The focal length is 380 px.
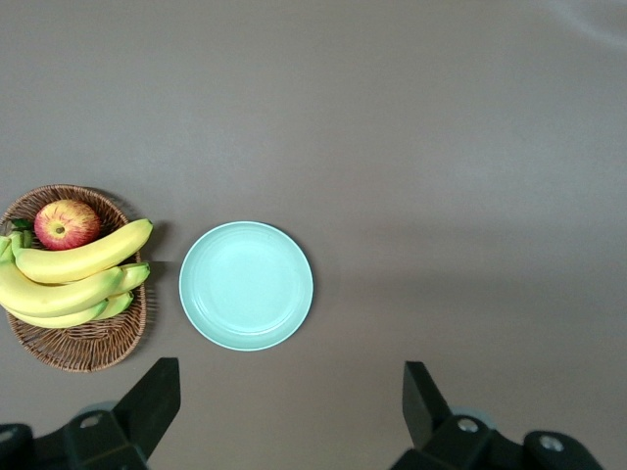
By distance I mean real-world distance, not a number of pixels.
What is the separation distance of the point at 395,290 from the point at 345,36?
384 mm

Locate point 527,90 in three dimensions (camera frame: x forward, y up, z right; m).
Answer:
(0.562, 0.222, 0.315)

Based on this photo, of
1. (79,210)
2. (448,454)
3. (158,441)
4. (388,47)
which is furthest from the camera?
(388,47)

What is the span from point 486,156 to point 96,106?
1.906 feet

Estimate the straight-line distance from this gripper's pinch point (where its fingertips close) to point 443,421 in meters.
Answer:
0.071

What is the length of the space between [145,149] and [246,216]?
177 mm

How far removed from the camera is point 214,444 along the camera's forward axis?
62.3 cm

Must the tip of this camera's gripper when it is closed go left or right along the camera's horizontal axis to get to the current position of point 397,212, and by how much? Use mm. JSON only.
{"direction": "right", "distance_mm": 133}

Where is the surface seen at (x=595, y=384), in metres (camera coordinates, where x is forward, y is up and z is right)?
(0.629, -0.243, 0.466)

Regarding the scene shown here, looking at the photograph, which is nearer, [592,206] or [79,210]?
[79,210]

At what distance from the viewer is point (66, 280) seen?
0.490m

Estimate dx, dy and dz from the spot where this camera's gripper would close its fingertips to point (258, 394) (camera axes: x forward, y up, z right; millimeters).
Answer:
(448, -189, -84)

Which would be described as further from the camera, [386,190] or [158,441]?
[386,190]

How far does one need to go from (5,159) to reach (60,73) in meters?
0.149

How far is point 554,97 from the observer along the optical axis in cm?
56.5

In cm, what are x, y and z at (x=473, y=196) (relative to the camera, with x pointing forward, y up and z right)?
(58.0, 6.6, 24.1)

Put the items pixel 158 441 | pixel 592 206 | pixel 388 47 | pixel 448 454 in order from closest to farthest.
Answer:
1. pixel 448 454
2. pixel 158 441
3. pixel 388 47
4. pixel 592 206

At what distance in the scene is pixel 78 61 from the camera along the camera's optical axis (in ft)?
1.759

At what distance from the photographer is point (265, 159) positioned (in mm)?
563

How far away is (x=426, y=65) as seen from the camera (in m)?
0.552

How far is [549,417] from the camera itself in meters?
0.634

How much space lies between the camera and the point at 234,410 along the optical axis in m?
0.615

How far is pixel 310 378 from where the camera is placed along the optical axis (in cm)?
61.1

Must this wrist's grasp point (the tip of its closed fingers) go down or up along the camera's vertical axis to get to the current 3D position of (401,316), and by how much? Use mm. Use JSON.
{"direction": "down", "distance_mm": 61}

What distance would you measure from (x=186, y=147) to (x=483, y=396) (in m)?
0.617

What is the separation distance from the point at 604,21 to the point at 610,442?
26.63 inches
